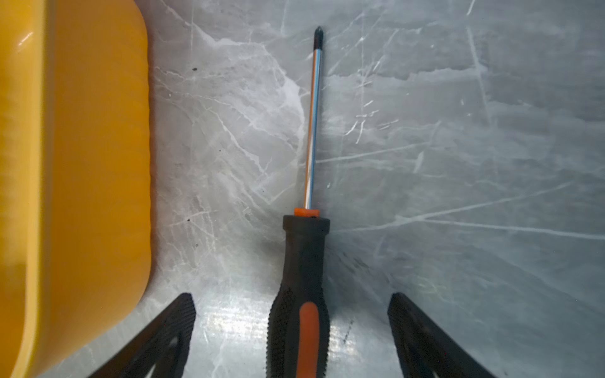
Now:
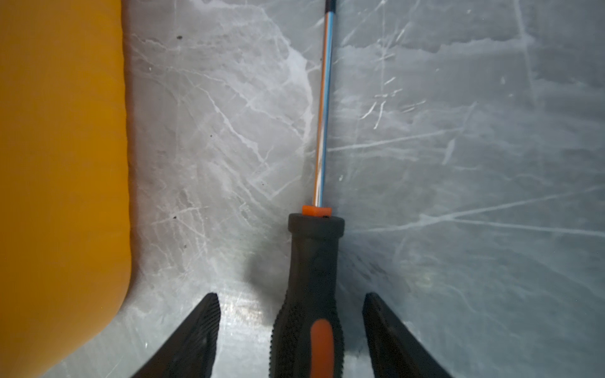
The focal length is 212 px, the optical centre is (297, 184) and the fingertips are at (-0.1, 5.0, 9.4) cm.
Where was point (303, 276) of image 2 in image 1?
[294, 268]
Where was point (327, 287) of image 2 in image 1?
[315, 278]
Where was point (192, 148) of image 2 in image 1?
[203, 161]
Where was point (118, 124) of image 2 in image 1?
[141, 141]
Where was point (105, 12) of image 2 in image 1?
[136, 51]
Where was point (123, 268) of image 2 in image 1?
[143, 264]
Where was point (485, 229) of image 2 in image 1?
[451, 228]
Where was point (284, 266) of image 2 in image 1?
[280, 261]
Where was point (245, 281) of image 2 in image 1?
[248, 275]
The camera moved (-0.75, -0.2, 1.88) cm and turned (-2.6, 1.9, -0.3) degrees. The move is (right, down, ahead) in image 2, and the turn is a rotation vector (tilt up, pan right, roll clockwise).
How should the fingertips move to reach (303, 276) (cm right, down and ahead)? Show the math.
In image 1: (294, 268)
Lens distortion: small
Corrected for the turn = (294, 268) rotated by (2.6, -1.9, 0.3) degrees = (287, 257)
Disparity in y = 257 - 276 = -19 px
Pixels from centre = 257 - 184 = 73 px
Depth = (focal length * move down - pixels from centre * move ahead) / disparity = (212 * (-0.2) - 73 * 1.88) / (-19) = (-42.4 - 137.24) / (-19) = -179.64 / (-19) = 9.5 cm
Right of the camera: about 0.3 cm
Down from the camera: about 3.8 cm
Offset = (right, down, depth) - fingertips = (0.3, 3.8, 9.5) - (-0.1, 5.0, 9.4) = (0.4, -1.2, 0.1) cm
Between the fingers? maybe
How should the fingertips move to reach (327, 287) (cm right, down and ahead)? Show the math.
In image 1: (315, 278)
Lens distortion: small
Corrected for the turn = (315, 278) rotated by (2.6, -1.9, 0.3) degrees = (307, 267)
Disparity in x = 307 - 327 = -20 px
Pixels from centre = 307 - 297 = 10 px
Depth = (focal length * move right - pixels from centre * move ahead) / disparity = (212 * (-0.75) - 10 * 1.88) / (-20) = (-159 - 18.8) / (-20) = -177.8 / (-20) = 8.9 cm
Right of the camera: about 1.3 cm
Down from the camera: about 4.1 cm
Offset = (right, down, depth) - fingertips = (1.3, 4.1, 8.9) - (-0.1, 5.0, 9.4) = (1.4, -0.9, -0.5) cm
Between the fingers? maybe
